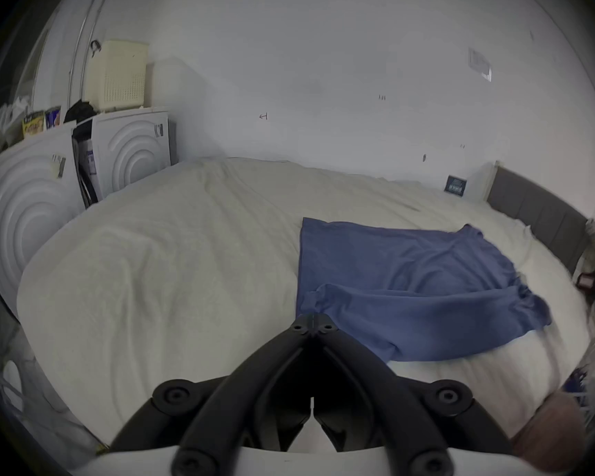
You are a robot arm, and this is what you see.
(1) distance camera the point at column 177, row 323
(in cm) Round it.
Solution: About 23 centimetres.
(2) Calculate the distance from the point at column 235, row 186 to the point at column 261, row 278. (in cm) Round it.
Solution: About 42 centimetres.
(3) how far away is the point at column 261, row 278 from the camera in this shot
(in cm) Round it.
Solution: About 31 centimetres.
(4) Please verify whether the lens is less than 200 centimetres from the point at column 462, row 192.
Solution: Yes.
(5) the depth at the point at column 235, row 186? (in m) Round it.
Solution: About 0.62 metres.
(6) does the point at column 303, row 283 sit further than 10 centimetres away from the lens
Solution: Yes.
